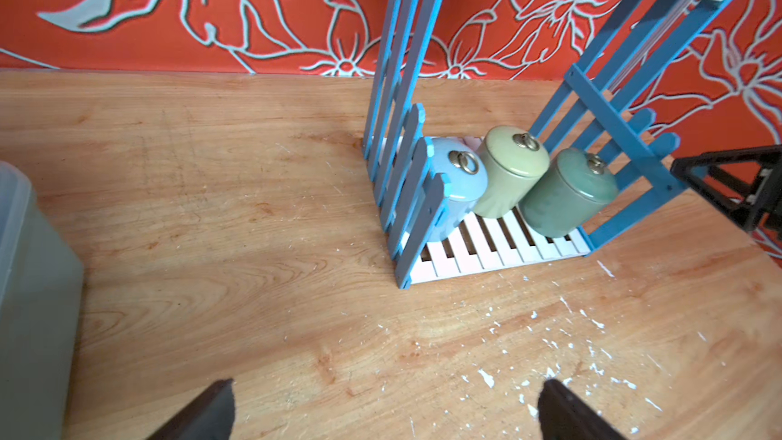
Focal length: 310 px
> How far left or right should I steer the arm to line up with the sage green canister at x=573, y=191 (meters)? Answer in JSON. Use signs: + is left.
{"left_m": -0.22}
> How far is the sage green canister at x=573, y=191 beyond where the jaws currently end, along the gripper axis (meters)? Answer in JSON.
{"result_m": 0.27}
